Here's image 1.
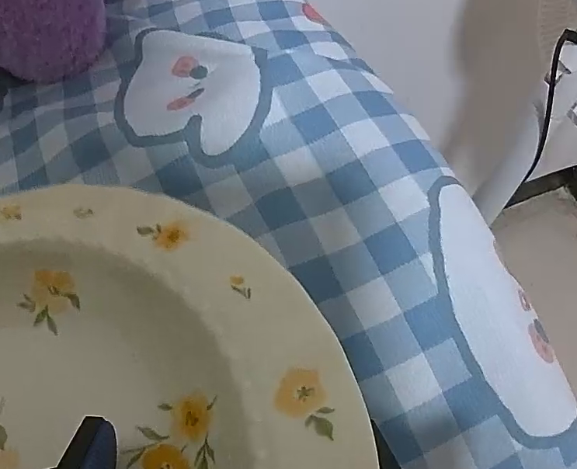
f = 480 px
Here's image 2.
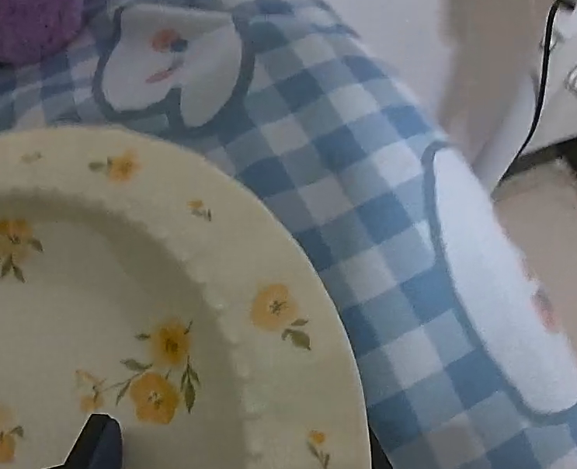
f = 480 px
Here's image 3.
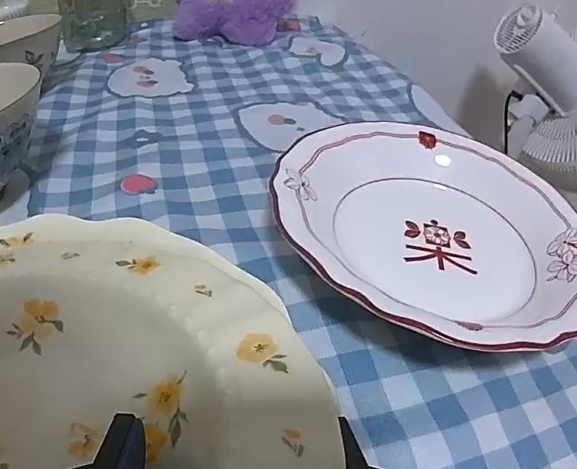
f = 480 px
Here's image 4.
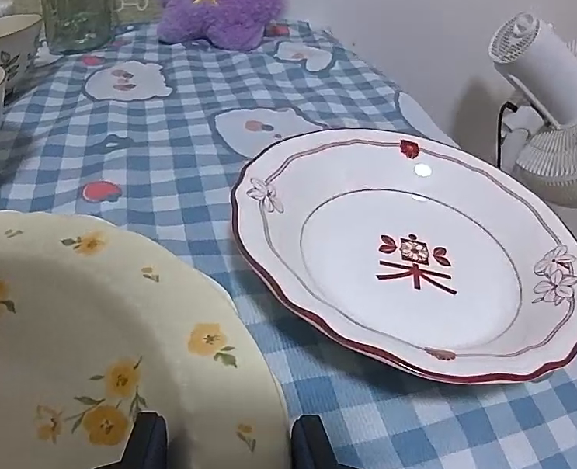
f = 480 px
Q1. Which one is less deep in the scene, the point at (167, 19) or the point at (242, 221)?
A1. the point at (242, 221)

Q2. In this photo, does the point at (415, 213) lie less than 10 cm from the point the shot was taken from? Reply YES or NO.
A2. NO

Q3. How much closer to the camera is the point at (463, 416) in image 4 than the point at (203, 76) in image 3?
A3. 25.0 cm

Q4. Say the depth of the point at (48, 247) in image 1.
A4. 12.8 cm

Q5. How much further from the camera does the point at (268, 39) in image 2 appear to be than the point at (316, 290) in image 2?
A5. 8.0 cm

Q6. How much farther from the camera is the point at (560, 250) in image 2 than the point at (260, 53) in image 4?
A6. 47.9 cm

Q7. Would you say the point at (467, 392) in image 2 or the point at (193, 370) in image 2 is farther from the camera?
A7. the point at (467, 392) in image 2

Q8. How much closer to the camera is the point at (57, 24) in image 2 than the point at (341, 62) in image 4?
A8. 25.9 cm

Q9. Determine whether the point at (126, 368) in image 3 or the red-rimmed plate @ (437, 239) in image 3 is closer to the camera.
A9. the point at (126, 368) in image 3

